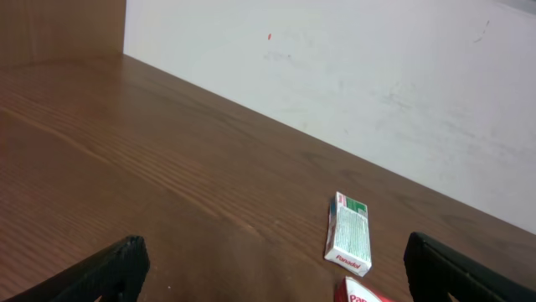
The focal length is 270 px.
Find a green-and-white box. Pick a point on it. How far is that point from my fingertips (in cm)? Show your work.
Where the fingertips would meet: pixel (267, 248), depth ≈ 9.5 cm
Green-and-white box: pixel (348, 239), depth ≈ 32.8 cm
Forward = object depth - fingertip depth = 32.8 - 9.5 = 23.3 cm
Right of the fingertips ≈ 9.6 cm
Down from the fingertips ≈ 7.2 cm
Total distance = √(forward² + right² + down²) = √(23.3² + 9.6² + 7.2²) = 26.2 cm
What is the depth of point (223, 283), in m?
0.263
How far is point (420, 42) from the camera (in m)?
0.496
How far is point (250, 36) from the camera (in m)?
0.580
